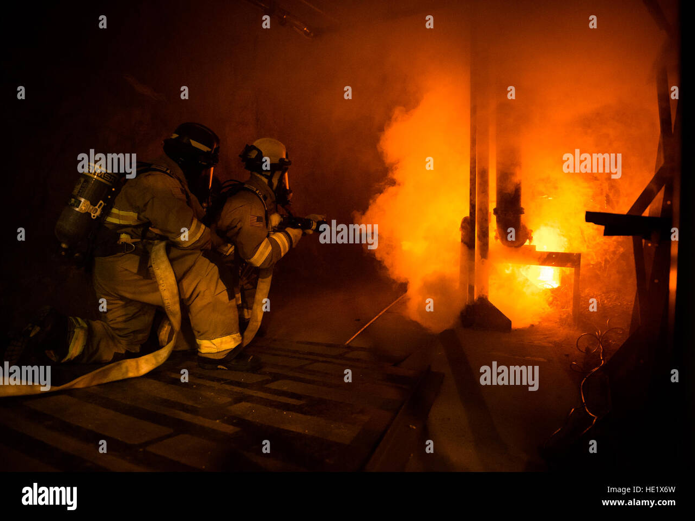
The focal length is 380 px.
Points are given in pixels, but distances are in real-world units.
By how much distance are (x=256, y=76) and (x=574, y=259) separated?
6670 mm

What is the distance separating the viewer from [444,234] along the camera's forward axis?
6471mm

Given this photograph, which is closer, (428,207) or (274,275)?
(428,207)

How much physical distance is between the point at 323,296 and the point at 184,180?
17.7 feet

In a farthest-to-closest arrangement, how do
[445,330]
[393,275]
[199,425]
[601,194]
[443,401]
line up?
[393,275] → [601,194] → [445,330] → [443,401] → [199,425]

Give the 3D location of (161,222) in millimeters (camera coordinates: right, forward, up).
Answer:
(-1359, 2752, 274)

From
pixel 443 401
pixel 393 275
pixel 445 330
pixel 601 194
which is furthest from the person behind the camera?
pixel 393 275

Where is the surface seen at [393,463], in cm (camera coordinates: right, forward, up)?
(25, 201, -109)

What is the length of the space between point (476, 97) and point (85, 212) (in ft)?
15.8

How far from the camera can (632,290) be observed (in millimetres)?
6551

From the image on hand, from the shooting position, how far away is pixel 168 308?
292 cm

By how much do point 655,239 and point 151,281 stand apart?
3.44 m

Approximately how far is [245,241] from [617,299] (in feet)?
20.4

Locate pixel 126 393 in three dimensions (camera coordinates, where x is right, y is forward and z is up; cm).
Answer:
(-150, 255, -91)

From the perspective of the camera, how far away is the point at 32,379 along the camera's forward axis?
8.10 ft

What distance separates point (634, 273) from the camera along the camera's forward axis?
22.3 ft

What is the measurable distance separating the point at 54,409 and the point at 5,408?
0.90 ft

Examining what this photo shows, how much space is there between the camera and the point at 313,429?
218cm

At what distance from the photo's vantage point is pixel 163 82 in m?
5.95

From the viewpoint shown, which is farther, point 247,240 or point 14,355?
point 247,240

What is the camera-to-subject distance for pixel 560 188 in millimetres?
6290

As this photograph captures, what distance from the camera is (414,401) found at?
2.79 m

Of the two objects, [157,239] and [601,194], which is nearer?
[157,239]
